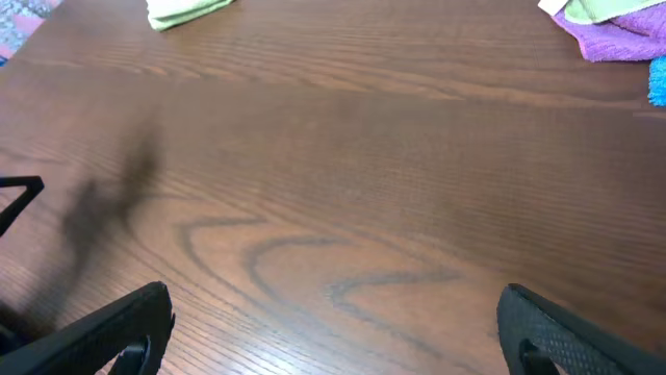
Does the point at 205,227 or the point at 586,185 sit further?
the point at 205,227

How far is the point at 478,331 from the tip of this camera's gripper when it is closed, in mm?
211

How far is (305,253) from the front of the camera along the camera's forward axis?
326 mm

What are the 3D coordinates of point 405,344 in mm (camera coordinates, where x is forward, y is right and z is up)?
(266, 60, -125)

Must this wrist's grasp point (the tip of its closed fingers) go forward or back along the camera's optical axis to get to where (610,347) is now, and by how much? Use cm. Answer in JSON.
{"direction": "back", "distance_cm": 3.4}

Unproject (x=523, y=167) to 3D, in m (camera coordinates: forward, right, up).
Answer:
(0.301, 0.174, 0.017)

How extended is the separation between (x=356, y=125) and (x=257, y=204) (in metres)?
0.139

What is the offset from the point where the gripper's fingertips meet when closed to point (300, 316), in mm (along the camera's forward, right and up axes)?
(206, -26, -81)

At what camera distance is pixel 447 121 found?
344mm

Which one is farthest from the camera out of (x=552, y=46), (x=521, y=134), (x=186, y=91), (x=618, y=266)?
(x=186, y=91)

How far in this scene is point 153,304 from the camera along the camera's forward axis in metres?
0.087

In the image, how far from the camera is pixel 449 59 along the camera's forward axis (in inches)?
14.86

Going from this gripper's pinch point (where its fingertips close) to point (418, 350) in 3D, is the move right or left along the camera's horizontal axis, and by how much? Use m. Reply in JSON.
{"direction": "right", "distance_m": 0.069}

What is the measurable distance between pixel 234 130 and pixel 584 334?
412mm

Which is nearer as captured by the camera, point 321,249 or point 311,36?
point 321,249

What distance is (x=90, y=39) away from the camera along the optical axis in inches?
25.92

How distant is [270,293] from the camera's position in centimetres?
31.8

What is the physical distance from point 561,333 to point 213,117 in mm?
450

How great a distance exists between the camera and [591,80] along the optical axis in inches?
12.51

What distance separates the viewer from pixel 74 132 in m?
0.532

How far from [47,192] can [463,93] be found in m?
0.577

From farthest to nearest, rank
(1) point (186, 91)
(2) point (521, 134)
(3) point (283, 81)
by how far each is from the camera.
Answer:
1. (1) point (186, 91)
2. (3) point (283, 81)
3. (2) point (521, 134)

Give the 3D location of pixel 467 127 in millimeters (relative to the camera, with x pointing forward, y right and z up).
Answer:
(334, 137, 58)

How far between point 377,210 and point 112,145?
40.6 cm

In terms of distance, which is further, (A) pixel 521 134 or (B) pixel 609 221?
(A) pixel 521 134

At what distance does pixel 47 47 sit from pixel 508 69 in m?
0.867

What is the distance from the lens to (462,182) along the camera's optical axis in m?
0.311
